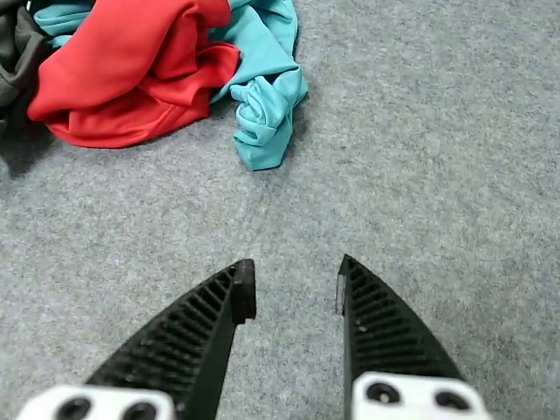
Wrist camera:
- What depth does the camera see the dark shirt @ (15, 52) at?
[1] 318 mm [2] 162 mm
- [1] 318 mm
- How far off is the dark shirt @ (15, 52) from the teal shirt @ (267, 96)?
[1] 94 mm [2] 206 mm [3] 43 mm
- [2] 206 mm
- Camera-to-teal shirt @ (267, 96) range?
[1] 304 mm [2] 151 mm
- [1] 304 mm
